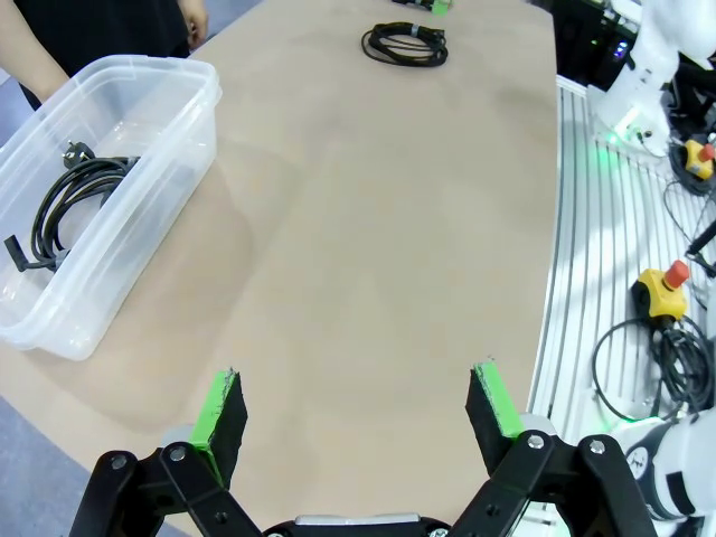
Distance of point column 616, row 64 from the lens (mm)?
2030 millimeters
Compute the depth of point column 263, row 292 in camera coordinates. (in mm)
373 millimeters
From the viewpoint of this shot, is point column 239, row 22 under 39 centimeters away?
no
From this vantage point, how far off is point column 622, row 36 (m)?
1.950 meters
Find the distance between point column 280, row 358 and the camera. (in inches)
13.6 inches
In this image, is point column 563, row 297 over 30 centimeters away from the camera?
yes
